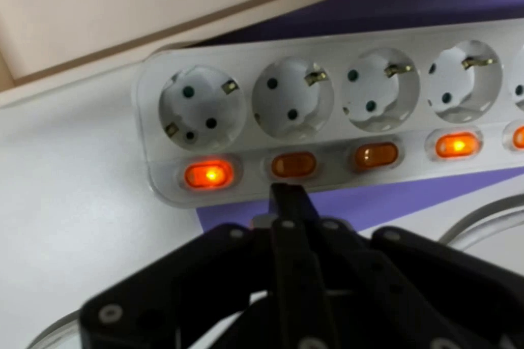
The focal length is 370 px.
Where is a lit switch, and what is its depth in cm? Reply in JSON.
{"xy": [457, 145], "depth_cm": 18.8}
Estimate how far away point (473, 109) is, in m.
0.191
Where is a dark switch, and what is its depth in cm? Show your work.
Pixel: (294, 164)
Endpoints: (270, 167), (316, 164)
Size in the image = √((316 - 270)² + (167 - 164)²) = 46 px
Physical size ≈ 2.3 cm
Distance from the camera = focal length × physical size / size in the image = 370 × 2.3 / 46 = 18.5 cm
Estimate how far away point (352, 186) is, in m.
0.187
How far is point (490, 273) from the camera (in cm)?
10.2
